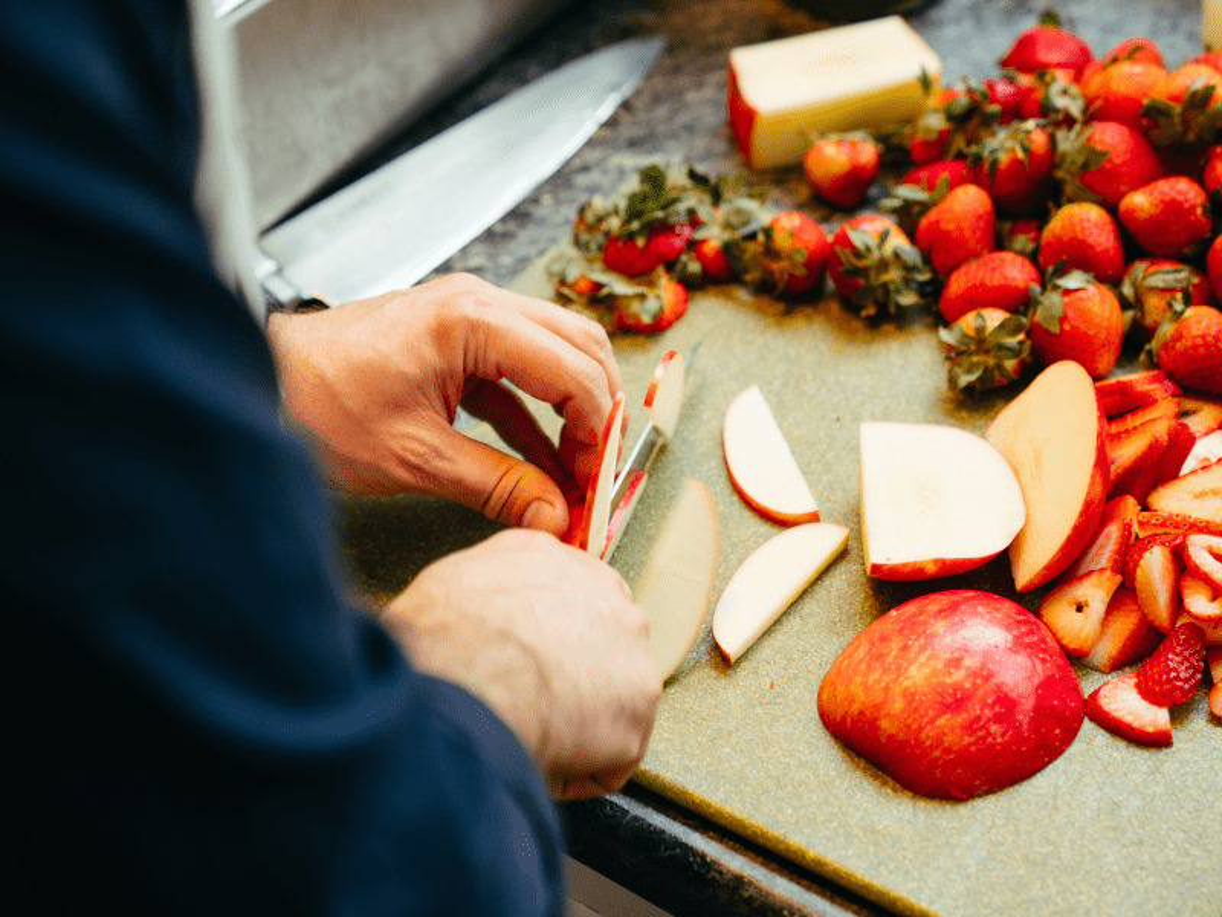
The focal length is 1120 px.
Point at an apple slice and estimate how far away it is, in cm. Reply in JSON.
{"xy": [1054, 469], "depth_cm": 32.2}
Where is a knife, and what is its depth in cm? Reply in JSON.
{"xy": [448, 184], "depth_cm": 46.1}
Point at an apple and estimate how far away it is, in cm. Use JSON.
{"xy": [953, 694], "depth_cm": 28.7}
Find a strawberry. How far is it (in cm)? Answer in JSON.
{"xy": [1077, 323], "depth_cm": 35.4}
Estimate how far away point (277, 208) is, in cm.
47.2
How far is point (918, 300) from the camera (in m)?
0.40
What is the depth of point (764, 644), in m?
0.32
